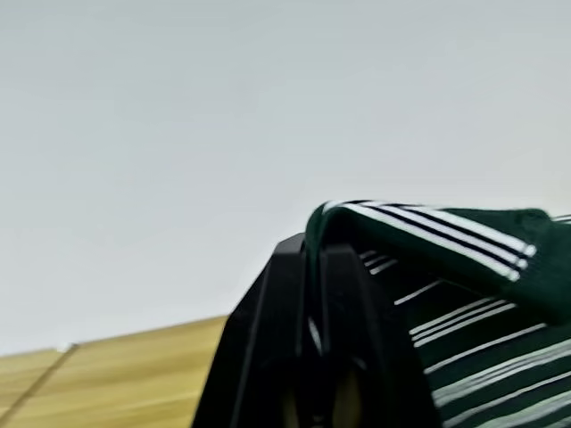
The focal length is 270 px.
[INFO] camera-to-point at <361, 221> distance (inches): 3
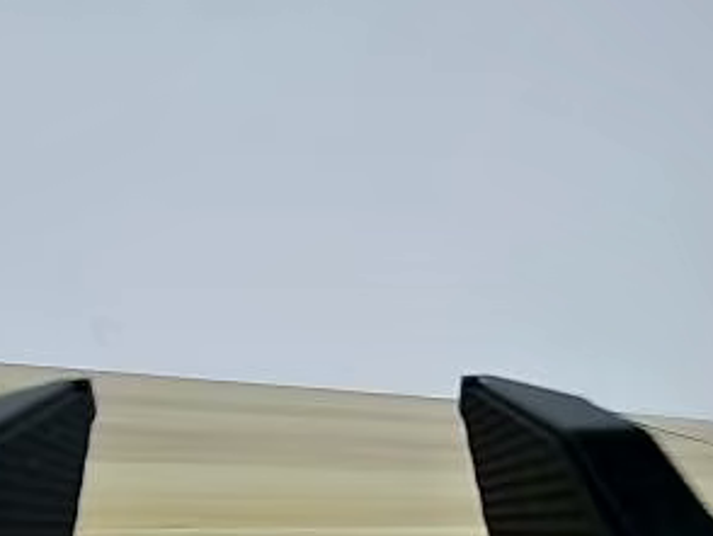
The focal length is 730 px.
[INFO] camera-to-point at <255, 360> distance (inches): 27
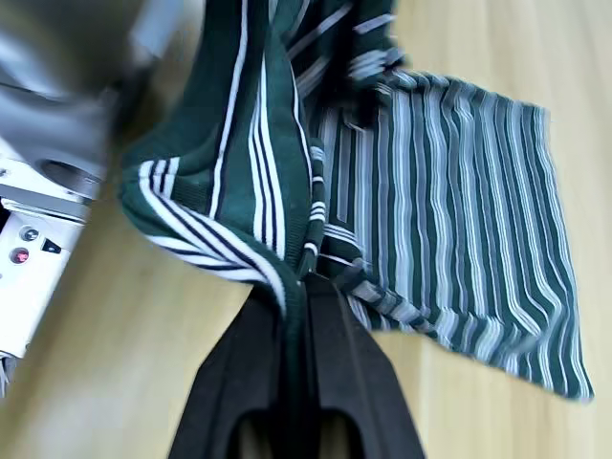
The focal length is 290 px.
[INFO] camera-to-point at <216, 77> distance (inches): 5
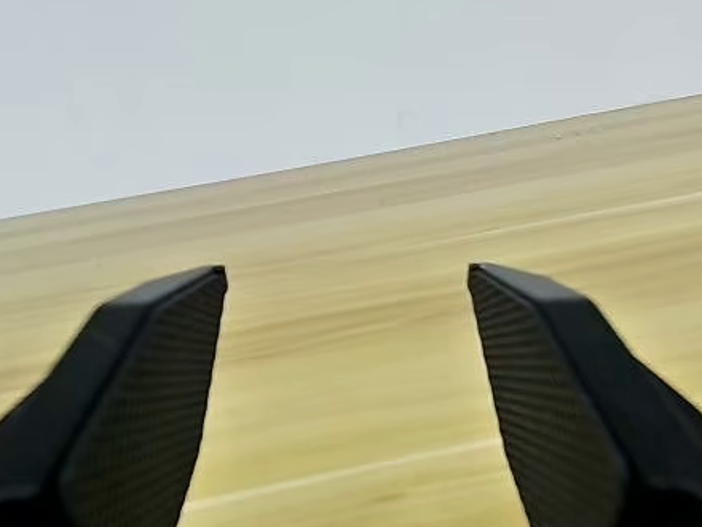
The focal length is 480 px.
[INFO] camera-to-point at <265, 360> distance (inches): 9
